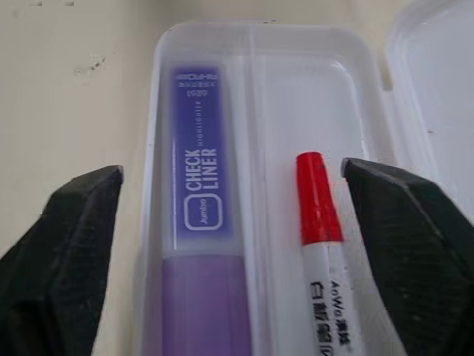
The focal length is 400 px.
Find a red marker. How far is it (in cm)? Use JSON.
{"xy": [339, 346], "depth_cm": 11.8}
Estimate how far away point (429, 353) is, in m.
0.068
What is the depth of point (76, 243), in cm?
6.9
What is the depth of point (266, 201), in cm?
14.6
